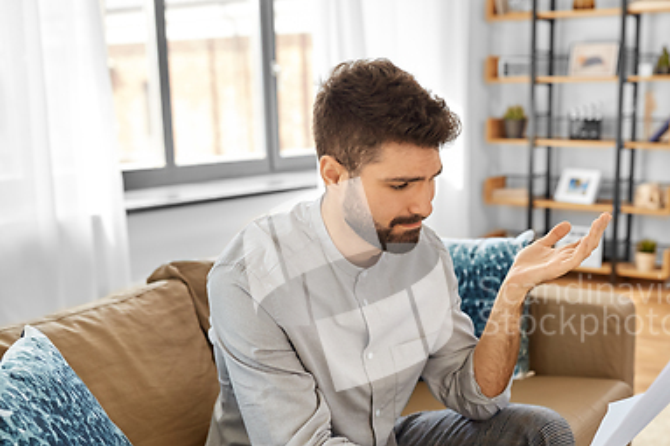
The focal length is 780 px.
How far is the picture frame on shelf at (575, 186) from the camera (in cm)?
450.0
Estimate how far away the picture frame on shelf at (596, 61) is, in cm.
434.0
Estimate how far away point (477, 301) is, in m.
1.931
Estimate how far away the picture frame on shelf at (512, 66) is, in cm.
457.8
